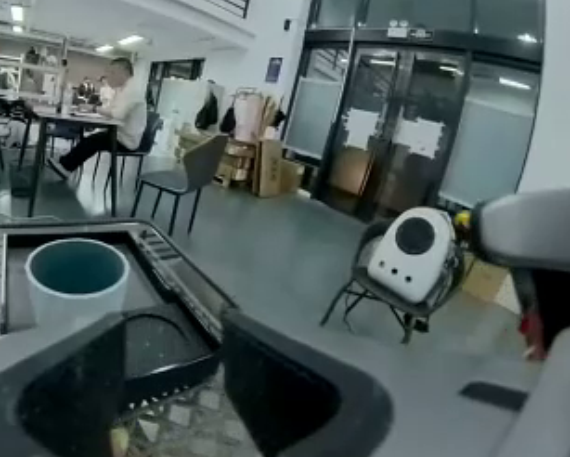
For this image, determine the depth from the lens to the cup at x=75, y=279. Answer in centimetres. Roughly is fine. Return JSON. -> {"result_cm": 20}
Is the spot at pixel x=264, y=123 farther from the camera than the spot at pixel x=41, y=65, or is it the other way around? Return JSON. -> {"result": "spot at pixel x=264, y=123"}
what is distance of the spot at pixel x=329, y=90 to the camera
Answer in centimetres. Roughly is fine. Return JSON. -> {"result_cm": 443}
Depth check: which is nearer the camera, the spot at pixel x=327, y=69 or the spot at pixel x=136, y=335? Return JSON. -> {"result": "spot at pixel x=136, y=335"}
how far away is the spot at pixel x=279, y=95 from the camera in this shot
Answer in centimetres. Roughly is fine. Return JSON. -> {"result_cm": 456}
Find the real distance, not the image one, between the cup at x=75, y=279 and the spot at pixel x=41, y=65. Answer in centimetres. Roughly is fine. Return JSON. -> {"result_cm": 427}
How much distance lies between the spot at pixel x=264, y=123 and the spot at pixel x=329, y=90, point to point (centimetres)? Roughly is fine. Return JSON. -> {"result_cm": 119}
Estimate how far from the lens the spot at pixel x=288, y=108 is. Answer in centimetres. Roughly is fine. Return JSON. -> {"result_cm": 475}
